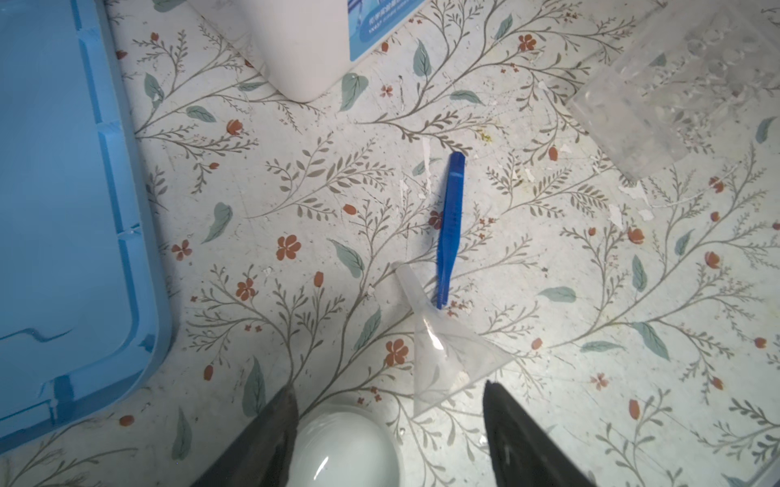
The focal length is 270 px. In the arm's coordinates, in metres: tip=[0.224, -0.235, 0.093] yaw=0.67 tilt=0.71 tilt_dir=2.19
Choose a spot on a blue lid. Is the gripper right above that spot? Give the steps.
Blue lid: at (85, 313)
Spot straight below the gripper: (382, 362)
Gap right in the image ≈ -0.179 m
Gap up in the image ≈ 0.031 m
Image right, in the arm's axes = (cos(yaw), sin(yaw)) = (cos(0.67), sin(0.67)) = (0.784, 0.621)
Image up, in the arm's axes = (-sin(yaw), cos(yaw)) = (-0.621, 0.784)
Move = gap right × image right + gap up × image up = -0.179 × (0.784, 0.621) + 0.031 × (-0.621, 0.784) = (-0.160, -0.087) m
Target = tip + move = (0.224, -0.235) + (-0.160, -0.087) = (0.064, -0.322) m
Length of the move = √((-0.160)² + (-0.087)²) = 0.182 m
Lined up (within 0.02 m)? 0.182 ≥ 0.02, so no
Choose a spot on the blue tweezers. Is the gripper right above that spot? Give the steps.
Blue tweezers: at (453, 197)
Spot straight below the gripper: (382, 362)
Gap right in the image ≈ 0.048 m
Gap up in the image ≈ 0.099 m
Image right, in the arm's axes = (cos(yaw), sin(yaw)) = (cos(0.67), sin(0.67)) = (0.784, 0.621)
Image up, in the arm's axes = (-sin(yaw), cos(yaw)) = (-0.621, 0.784)
Move = gap right × image right + gap up × image up = 0.048 × (0.784, 0.621) + 0.099 × (-0.621, 0.784) = (-0.024, 0.107) m
Target = tip + move = (0.224, -0.235) + (-0.024, 0.107) = (0.200, -0.128) m
Length of the move = √((-0.024)² + 0.107²) = 0.110 m
Lined up (within 0.02 m)? 0.110 ≥ 0.02, so no
